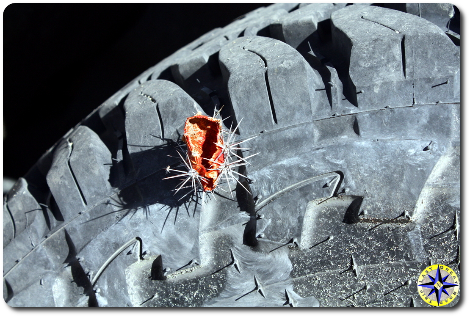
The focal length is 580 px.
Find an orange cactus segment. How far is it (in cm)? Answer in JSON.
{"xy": [204, 148], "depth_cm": 28.9}
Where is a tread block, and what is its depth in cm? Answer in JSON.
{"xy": [392, 58], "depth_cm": 29.4}
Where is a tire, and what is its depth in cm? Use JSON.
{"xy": [302, 177], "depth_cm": 29.3}
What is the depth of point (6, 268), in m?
0.325
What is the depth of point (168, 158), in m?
0.304
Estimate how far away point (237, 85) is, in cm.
30.0
